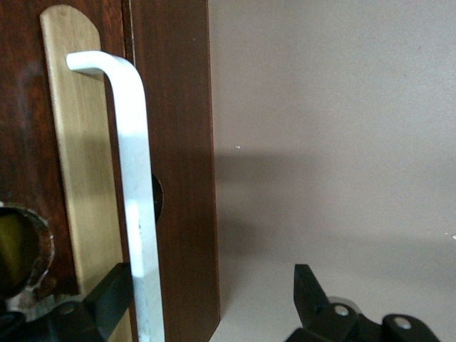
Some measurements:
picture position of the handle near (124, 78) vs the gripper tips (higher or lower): higher
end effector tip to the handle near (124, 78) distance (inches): 5
